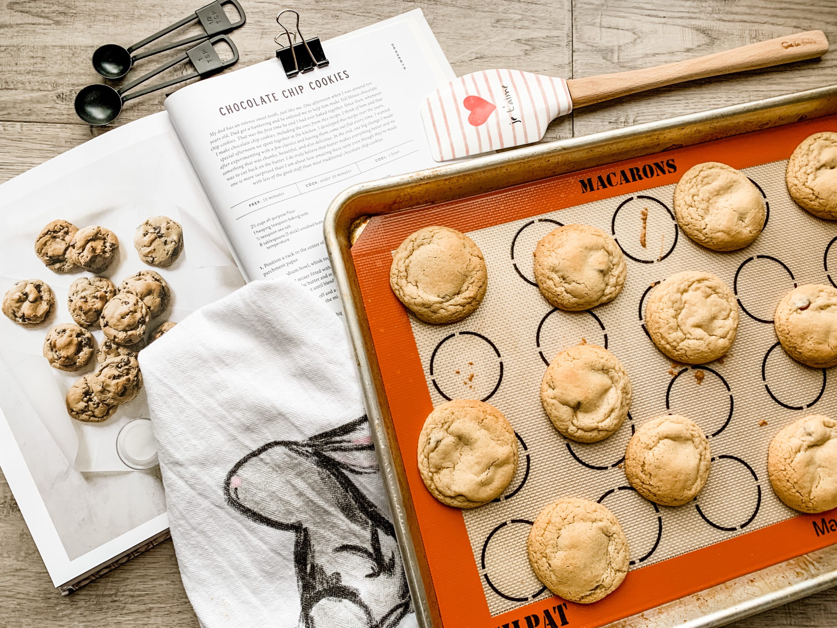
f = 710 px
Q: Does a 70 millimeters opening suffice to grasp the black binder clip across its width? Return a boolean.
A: true
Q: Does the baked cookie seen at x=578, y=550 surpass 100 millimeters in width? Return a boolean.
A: false
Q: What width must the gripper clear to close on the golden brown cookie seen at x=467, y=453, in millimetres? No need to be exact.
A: 64 millimeters
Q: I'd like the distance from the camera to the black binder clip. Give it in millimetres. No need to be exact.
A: 484 millimeters
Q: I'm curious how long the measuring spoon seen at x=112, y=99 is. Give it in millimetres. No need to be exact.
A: 116 millimeters
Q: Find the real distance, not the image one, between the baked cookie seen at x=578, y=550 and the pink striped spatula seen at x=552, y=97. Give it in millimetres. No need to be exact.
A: 293 millimeters
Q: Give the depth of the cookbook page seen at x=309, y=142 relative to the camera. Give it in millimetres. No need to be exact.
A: 479 millimeters
